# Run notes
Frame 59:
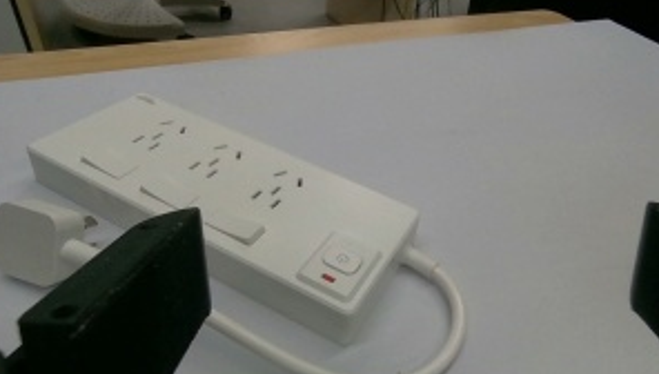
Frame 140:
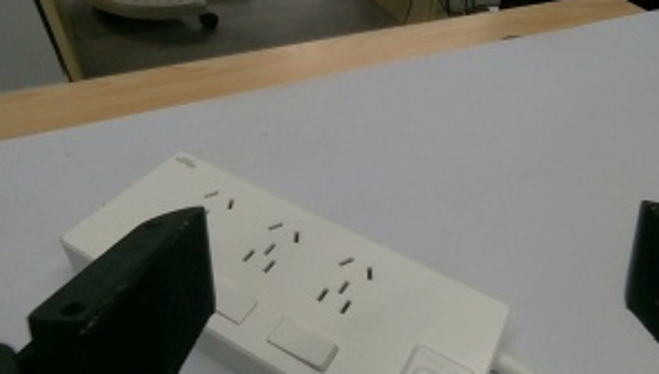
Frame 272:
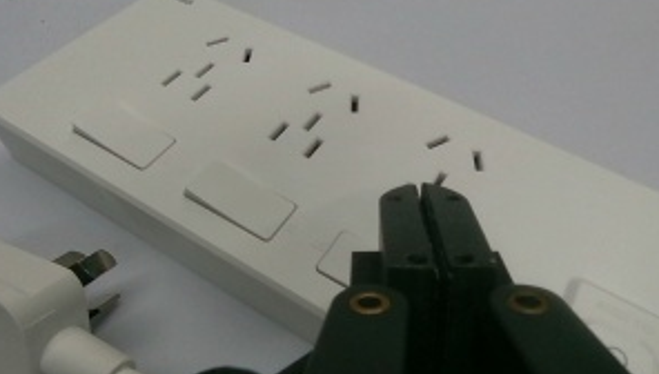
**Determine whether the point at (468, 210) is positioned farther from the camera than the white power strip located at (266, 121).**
No

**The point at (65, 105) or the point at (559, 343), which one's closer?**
point at (559, 343)

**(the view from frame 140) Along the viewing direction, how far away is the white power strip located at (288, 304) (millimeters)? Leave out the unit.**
228

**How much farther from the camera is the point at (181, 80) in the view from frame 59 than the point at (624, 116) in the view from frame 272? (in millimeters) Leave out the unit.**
224

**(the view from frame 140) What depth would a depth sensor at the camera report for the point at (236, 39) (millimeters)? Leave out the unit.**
1694

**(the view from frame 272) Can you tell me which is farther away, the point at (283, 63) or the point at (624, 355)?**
point at (283, 63)

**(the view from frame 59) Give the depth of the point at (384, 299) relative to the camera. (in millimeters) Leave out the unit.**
253

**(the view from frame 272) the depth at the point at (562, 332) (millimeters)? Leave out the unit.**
63

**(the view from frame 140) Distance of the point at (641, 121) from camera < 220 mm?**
No

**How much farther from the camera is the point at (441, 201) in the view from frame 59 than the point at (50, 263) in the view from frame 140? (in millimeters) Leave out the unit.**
49

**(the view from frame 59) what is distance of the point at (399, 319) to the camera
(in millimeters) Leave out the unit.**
244

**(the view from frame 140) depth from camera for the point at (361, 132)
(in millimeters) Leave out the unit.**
368

